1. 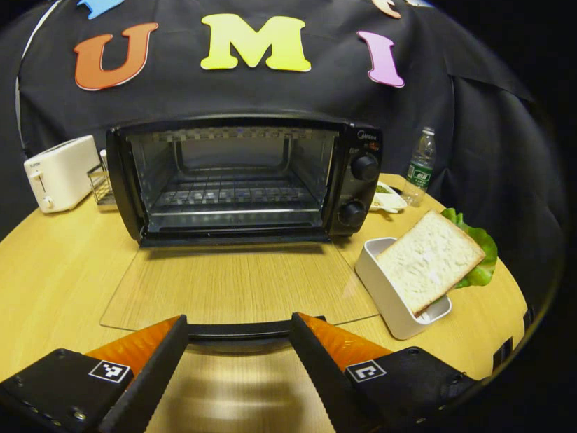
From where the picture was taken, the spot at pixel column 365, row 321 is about 229 millimetres away.
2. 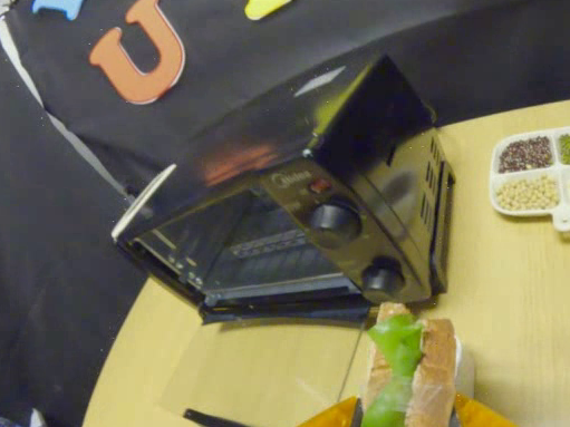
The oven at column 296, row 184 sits 240 millimetres from the camera.
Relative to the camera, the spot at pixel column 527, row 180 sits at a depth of 330 millimetres.
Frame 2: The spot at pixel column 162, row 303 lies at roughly 746 millimetres from the camera.
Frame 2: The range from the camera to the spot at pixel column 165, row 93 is 871 millimetres.
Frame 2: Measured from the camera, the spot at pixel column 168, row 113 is 917 millimetres away.
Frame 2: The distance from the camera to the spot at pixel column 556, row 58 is 418 millimetres.
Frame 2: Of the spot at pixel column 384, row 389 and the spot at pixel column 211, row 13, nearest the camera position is the spot at pixel column 384, row 389.
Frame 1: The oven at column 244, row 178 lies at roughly 447 millimetres from the camera.
